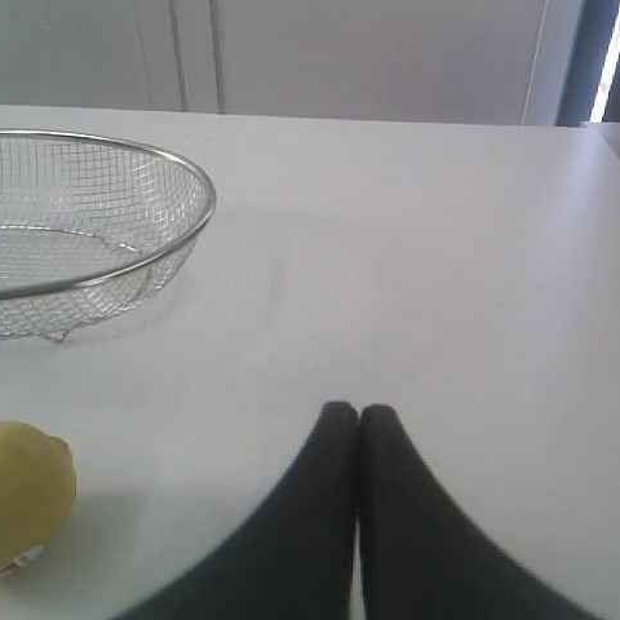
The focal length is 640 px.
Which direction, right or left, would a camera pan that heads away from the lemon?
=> Right
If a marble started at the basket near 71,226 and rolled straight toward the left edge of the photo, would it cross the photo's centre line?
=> No
